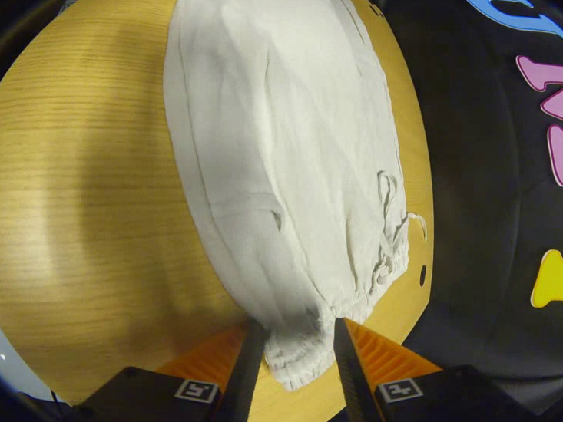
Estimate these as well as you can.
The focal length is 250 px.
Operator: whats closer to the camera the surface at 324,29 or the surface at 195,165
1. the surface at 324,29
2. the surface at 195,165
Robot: 2.
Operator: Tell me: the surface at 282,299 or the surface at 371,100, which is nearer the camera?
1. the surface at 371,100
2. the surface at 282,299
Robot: 2.
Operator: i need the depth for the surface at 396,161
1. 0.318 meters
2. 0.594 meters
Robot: 1.
